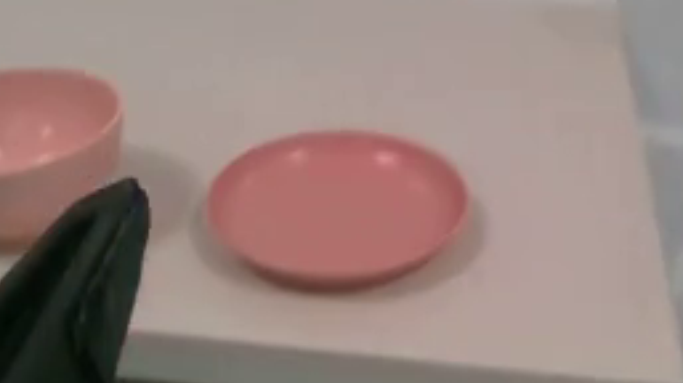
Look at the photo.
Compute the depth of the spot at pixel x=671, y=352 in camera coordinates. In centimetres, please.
Estimated at 45.5 centimetres.
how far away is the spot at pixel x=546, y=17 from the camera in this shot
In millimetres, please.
Its depth is about 864 millimetres.
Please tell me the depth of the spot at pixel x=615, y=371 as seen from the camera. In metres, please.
0.446 metres, roughly.
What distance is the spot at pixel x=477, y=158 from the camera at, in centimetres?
I'd say 63.9 centimetres.
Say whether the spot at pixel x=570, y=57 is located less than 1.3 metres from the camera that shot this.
Yes
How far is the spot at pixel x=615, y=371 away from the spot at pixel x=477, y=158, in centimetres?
Straight line: 23.2 centimetres.
